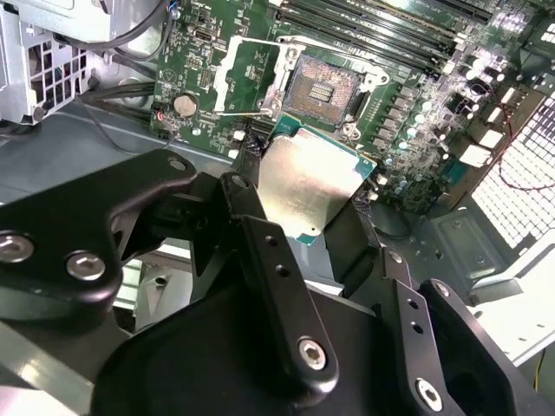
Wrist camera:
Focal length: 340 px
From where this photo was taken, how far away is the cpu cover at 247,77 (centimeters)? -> Maybe 30.1 centimeters.
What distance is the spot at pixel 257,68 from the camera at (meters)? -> It's 0.296 meters away.
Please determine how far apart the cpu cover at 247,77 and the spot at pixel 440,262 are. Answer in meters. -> 0.232 meters or so.
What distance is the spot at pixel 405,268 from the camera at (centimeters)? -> Roughly 11.8 centimeters from the viewpoint.
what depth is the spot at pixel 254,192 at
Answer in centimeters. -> It's roughly 11.3 centimeters from the lens.
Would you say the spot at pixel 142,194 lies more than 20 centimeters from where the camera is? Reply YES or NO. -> NO
